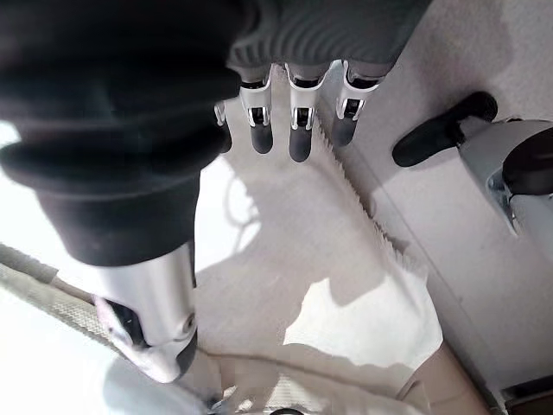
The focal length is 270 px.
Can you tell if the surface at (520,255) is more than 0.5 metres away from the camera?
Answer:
yes
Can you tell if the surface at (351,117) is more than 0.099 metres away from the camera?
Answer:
yes
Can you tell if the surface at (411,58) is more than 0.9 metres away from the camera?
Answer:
no
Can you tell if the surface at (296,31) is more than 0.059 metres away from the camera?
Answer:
yes
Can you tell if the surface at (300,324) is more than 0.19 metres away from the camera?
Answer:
yes
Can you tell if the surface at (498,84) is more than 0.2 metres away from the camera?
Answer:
yes
